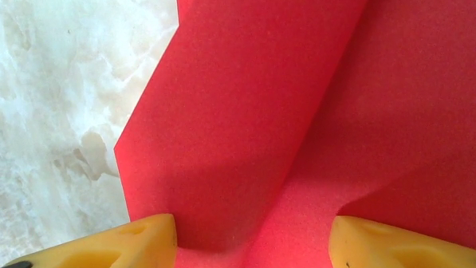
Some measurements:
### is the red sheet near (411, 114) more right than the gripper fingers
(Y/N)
Y

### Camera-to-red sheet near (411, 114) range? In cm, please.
It's about 7.1 cm away.

